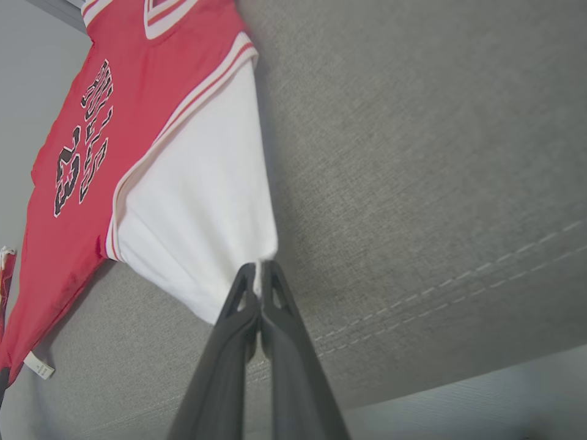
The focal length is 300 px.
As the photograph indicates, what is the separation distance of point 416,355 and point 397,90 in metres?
0.083

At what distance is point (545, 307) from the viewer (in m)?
0.077

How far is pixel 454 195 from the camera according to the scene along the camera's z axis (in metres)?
0.089

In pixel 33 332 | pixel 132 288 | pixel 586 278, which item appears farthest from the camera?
pixel 33 332

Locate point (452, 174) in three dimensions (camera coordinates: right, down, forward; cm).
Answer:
(4.4, -1.2, 9.1)

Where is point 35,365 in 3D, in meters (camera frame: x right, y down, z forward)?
(-0.263, 0.148, 0.264)

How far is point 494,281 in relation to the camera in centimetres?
8.2

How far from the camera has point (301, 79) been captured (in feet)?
0.423

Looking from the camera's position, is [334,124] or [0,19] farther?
[0,19]

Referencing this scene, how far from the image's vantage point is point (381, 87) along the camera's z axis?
0.107 meters

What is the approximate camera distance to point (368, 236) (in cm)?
10.1

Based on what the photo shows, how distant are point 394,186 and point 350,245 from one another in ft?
0.076

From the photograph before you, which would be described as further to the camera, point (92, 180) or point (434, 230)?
point (92, 180)

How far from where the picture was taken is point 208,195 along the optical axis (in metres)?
0.137

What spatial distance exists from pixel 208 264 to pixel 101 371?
144mm

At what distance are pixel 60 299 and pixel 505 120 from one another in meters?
0.298

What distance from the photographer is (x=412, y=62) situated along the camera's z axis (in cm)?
10.3

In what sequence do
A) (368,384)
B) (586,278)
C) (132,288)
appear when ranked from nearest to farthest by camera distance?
1. (586,278)
2. (368,384)
3. (132,288)

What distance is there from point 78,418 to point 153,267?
0.562 ft

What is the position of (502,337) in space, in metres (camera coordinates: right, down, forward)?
(0.054, 0.031, 0.082)

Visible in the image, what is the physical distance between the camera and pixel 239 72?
0.142 meters

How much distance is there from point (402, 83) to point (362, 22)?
33 mm

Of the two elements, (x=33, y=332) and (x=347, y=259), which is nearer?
(x=347, y=259)
